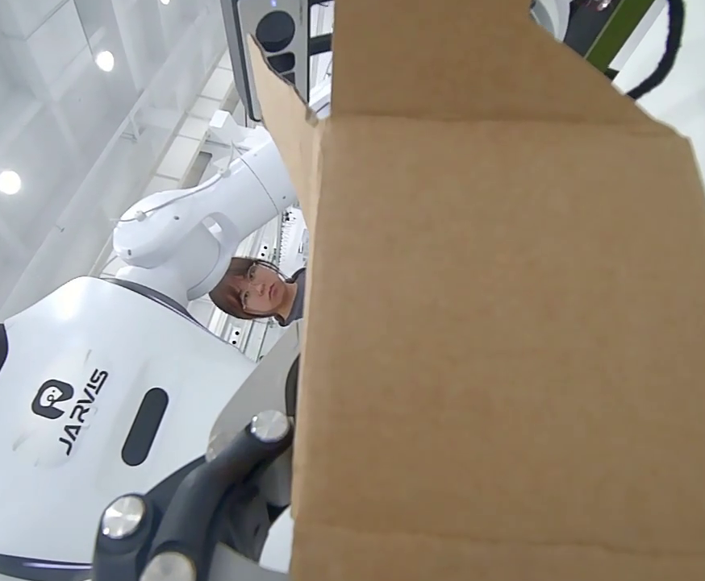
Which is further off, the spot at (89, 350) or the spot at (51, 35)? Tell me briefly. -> The spot at (51, 35) is further away.
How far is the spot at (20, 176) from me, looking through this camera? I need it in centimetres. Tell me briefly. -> 387.3 centimeters from the camera.
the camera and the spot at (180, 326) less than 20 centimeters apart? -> no
